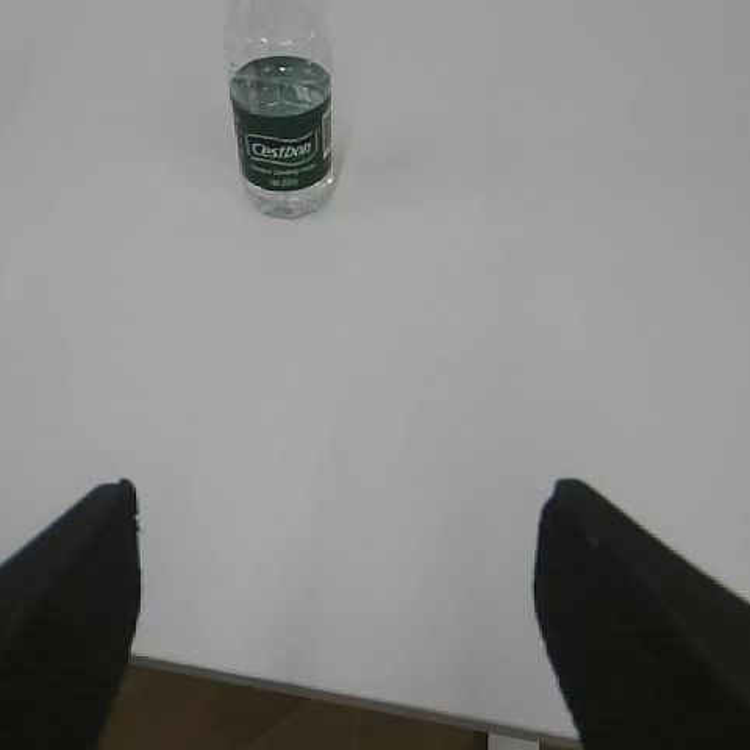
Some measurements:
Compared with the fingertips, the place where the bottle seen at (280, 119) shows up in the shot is higher.
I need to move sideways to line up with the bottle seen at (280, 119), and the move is 2 cm to the left.
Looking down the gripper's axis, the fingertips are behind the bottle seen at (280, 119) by 34 cm.
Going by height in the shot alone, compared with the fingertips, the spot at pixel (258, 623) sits lower.
